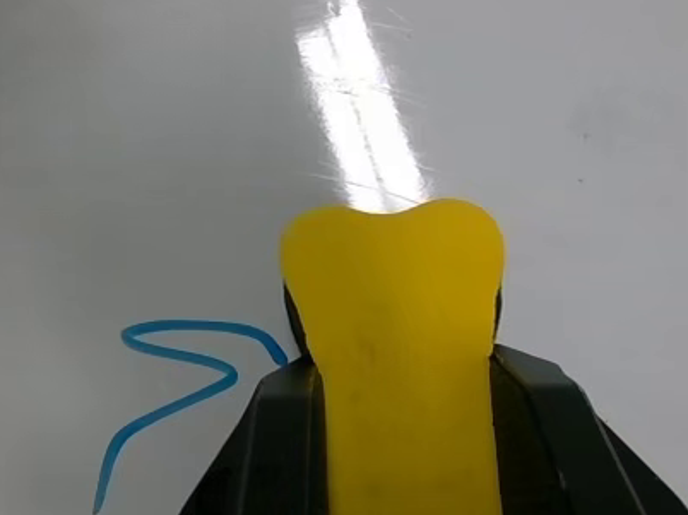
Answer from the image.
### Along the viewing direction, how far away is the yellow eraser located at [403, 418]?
about 8.5 cm

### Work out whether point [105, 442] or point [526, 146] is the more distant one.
point [526, 146]

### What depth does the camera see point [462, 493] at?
about 7.9 cm

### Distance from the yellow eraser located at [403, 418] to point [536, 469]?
about 2.0 cm

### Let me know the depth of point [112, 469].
about 12.7 cm

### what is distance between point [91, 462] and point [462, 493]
about 8.0 cm

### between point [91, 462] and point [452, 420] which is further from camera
point [91, 462]

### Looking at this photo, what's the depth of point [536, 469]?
about 6.9 cm

